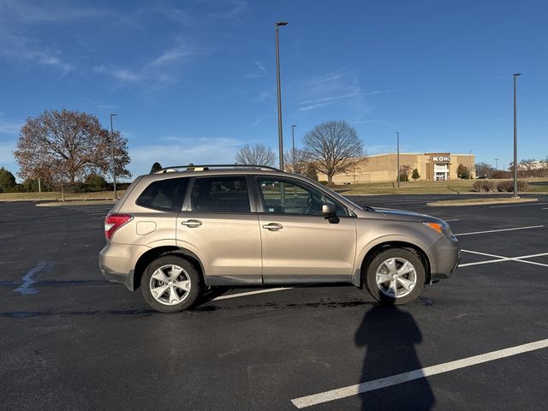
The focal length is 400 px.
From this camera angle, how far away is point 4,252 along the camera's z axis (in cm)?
1037

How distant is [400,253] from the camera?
16.6 feet

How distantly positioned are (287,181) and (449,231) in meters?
2.25

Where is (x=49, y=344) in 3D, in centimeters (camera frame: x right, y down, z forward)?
(-236, 146, 418)

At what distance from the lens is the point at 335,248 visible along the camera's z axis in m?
4.93

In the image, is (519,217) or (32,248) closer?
(32,248)

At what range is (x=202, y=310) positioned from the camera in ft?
16.8

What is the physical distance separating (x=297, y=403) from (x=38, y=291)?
5.15 metres

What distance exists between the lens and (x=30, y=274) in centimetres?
760

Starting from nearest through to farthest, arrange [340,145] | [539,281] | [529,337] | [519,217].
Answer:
[529,337]
[539,281]
[519,217]
[340,145]

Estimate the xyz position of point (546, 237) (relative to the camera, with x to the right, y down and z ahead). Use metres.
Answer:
(7.24, 0.85, 10.56)

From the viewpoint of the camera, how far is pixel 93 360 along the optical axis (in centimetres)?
379

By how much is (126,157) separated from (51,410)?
2245 inches

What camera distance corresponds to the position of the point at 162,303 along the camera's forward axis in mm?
5000

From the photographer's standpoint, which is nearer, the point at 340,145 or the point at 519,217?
the point at 519,217

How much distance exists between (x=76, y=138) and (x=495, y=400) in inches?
2189

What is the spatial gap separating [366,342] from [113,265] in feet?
10.3

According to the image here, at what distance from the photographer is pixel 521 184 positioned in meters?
40.9

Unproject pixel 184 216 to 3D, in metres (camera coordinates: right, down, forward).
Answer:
(-1.11, 0.13, 4.93)

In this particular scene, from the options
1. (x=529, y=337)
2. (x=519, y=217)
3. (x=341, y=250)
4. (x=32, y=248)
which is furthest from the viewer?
(x=519, y=217)

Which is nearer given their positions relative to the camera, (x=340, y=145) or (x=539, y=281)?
(x=539, y=281)

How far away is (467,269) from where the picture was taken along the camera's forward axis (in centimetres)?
716

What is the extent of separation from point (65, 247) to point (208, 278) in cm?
766
